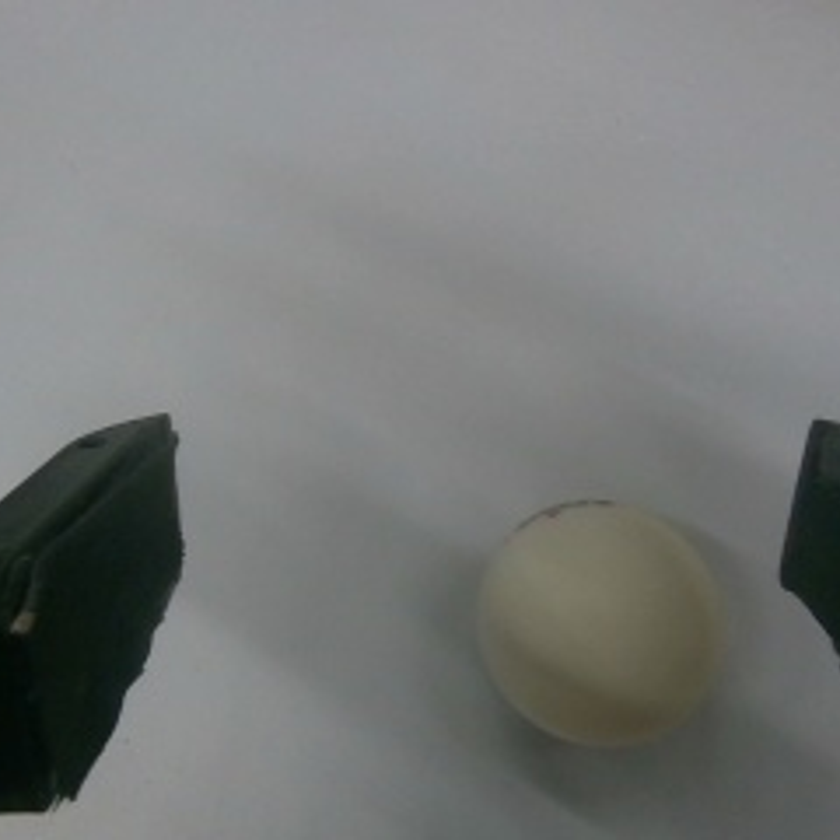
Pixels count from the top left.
Question: How far away from the viewer does the cream ball at (603, 624) sit?
Answer: About 4.5 inches.

Question: teleop here, will the cream ball at (603, 624) fit between the pads at 0.8 inches open? Write 1 for yes and 0 for no.
Answer: 0

